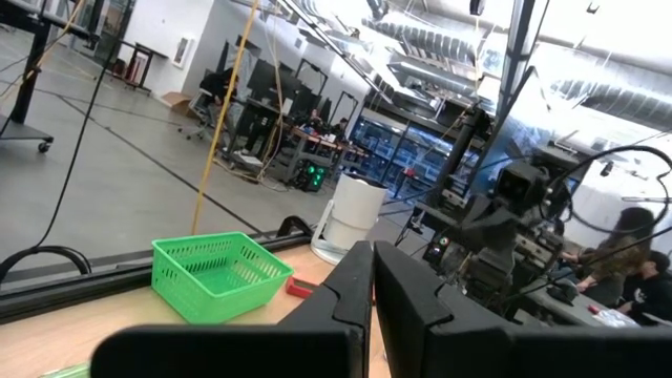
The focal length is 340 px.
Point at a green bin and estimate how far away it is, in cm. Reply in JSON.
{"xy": [218, 274], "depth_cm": 47.6}
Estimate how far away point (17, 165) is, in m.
2.147
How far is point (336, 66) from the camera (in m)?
4.746
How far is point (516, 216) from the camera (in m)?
0.445
